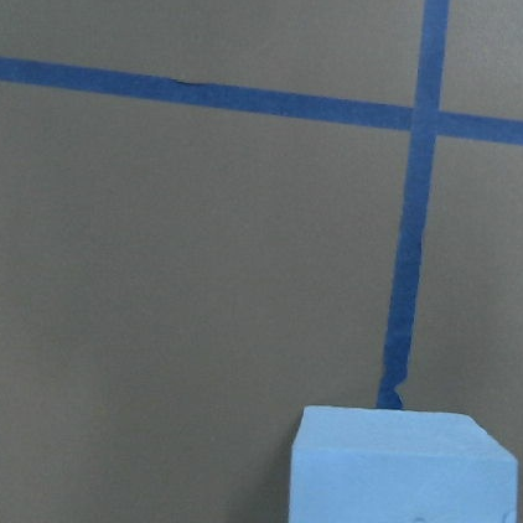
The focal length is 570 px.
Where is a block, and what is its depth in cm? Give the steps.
Pixel: (368, 466)
Opposite edges: (291, 464), (516, 464)
Span in the image = 516 - 291 = 225 px
True span: about 5.8 cm
Depth = focal length * true span / span in the image = 570 * 5.8 / 225 = 14.7 cm
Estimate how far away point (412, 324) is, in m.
0.214
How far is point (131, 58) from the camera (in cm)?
23.0
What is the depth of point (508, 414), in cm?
20.9
